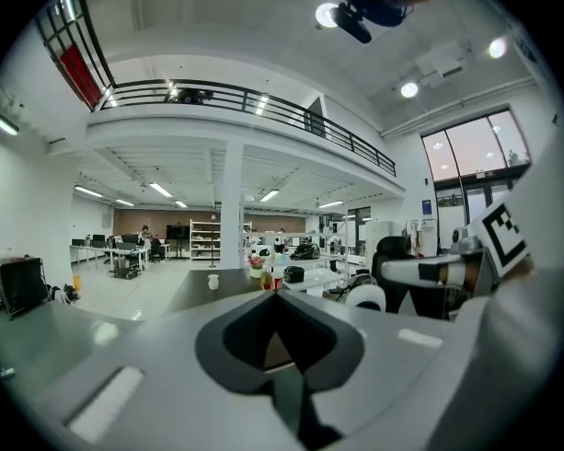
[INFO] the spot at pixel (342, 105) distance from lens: 10.0 feet
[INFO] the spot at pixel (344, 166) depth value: 7.9 feet
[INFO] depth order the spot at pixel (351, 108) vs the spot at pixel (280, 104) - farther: the spot at pixel (351, 108)
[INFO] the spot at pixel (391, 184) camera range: 11.2 feet
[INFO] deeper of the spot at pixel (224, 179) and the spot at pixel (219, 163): the spot at pixel (219, 163)
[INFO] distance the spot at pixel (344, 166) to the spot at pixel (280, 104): 5.6 feet
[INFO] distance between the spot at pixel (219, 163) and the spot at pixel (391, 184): 14.9 feet
